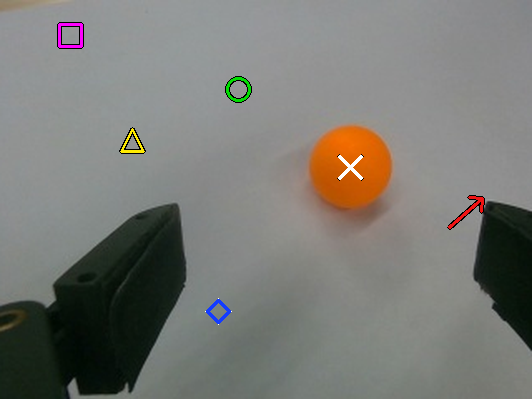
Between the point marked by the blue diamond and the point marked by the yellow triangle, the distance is 11.0 cm.
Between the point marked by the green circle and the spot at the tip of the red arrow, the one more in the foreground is the spot at the tip of the red arrow.
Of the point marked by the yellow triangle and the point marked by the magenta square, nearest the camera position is the point marked by the yellow triangle.
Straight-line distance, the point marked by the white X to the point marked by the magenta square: 22.4 cm.
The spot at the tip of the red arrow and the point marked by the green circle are 16.2 cm apart.
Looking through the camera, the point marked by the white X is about 15.9 cm away.
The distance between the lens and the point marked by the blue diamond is 15.0 cm.
